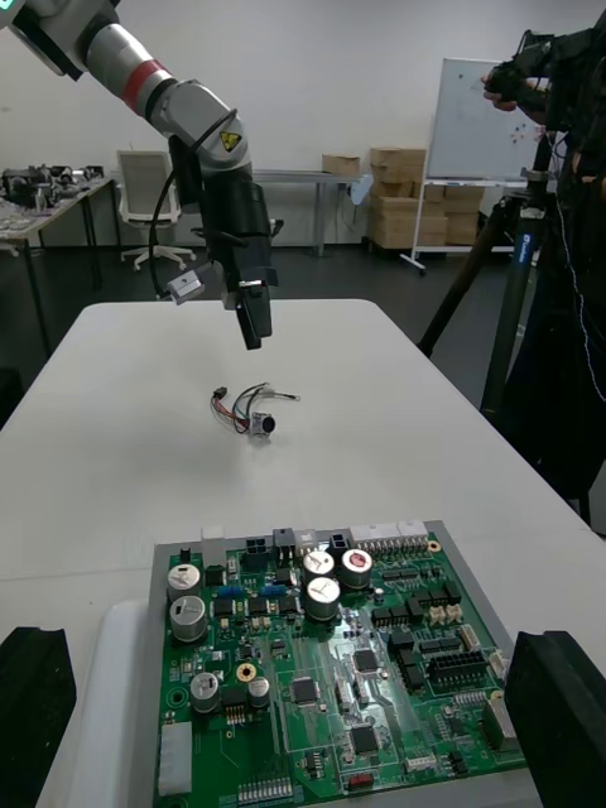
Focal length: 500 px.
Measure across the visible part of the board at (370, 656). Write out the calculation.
True size ≈ 17.0 cm
Edges: (161, 692), (490, 636)
Size in the image = sqrt((490 - 161)^2 + (692 - 636)^2) = 334 px
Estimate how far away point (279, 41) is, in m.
4.354
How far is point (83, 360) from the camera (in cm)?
90.9
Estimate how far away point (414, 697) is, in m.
0.233
